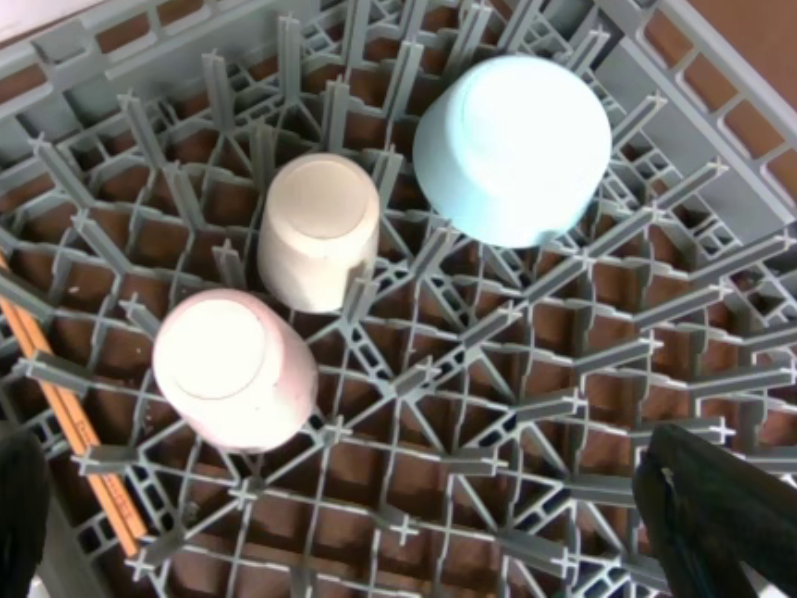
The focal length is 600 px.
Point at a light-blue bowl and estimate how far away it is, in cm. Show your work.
Location: (513, 143)
Opposite edges: (450, 217), (583, 84)
Apparent span = √((583 - 450)² + (217 - 84)²) = 188 px
True span ≈ 10.9 cm
Distance = focal length × true span / apparent span = 600 × 10.9 / 188 = 34.8 cm
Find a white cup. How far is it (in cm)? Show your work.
Location: (233, 360)
Opposite edges: (186, 419), (284, 321)
Apparent span = √((284 - 186)² + (419 - 321)²) = 139 px
True span ≈ 5.8 cm
Distance = focal length × true span / apparent span = 600 × 5.8 / 139 = 25.0 cm
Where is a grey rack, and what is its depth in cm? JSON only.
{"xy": [698, 313], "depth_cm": 39.0}
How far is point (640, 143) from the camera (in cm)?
43.0
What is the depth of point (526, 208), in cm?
34.1
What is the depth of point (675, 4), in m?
0.364
